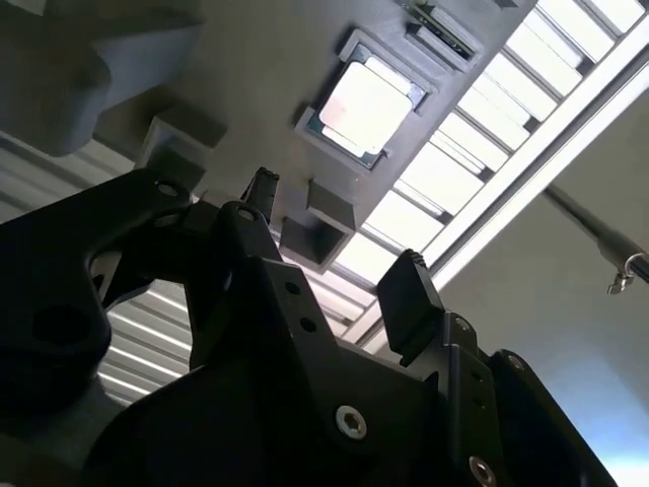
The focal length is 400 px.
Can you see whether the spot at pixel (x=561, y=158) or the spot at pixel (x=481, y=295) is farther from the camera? spot at pixel (x=481, y=295)
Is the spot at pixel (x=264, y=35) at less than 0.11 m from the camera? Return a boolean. False
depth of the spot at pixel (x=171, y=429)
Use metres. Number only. 0.058
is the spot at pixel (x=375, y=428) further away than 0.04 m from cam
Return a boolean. True
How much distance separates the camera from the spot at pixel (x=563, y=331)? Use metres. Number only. 1.475
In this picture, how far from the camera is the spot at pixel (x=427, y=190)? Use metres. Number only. 0.274
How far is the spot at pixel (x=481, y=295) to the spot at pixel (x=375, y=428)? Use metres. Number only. 1.438
